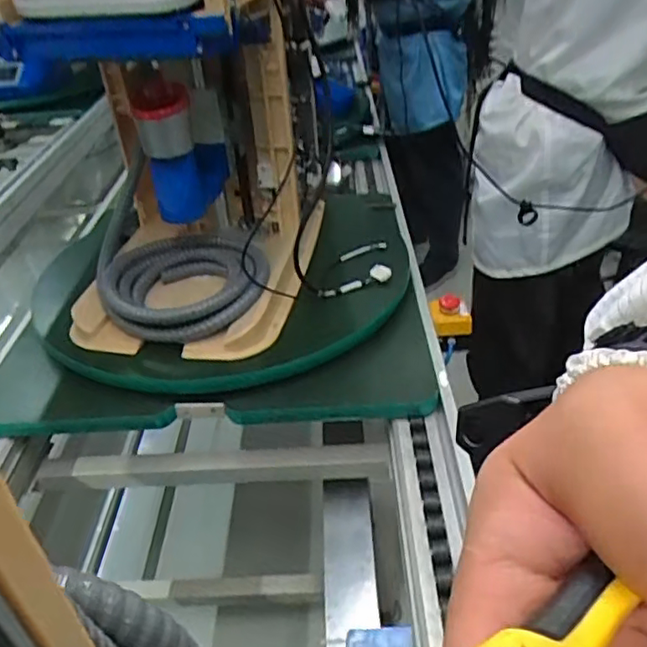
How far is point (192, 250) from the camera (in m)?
1.030
